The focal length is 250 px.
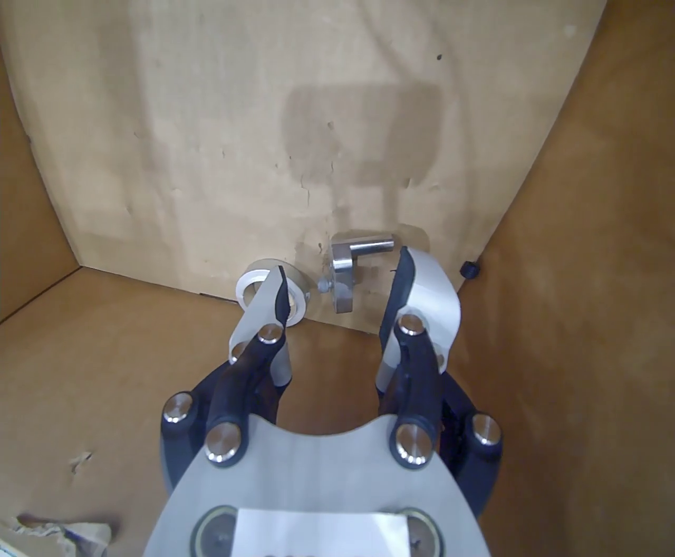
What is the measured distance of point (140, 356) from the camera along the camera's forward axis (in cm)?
14.8

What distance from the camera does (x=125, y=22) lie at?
0.099 metres

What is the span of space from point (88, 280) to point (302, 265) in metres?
0.171

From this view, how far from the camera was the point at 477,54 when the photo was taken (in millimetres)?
92

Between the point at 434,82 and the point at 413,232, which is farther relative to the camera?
the point at 413,232

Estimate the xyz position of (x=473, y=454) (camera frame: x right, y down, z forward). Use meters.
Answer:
(0.039, 0.050, 0.061)

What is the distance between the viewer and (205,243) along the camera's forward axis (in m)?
0.165

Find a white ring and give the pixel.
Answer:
(247, 288)

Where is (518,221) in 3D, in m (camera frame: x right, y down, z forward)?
(0.093, -0.021, 0.116)

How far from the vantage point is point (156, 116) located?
122 mm

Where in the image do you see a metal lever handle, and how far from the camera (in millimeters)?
[344,268], 133 millimeters

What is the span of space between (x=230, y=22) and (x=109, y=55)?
64 millimetres

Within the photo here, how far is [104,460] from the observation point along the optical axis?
0.343ft

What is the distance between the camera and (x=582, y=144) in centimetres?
8.7

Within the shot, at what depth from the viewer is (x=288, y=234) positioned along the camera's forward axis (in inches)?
5.95

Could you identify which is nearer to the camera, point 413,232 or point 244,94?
point 244,94

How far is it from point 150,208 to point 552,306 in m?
0.215

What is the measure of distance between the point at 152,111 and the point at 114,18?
0.040 metres

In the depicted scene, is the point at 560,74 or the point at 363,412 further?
the point at 363,412
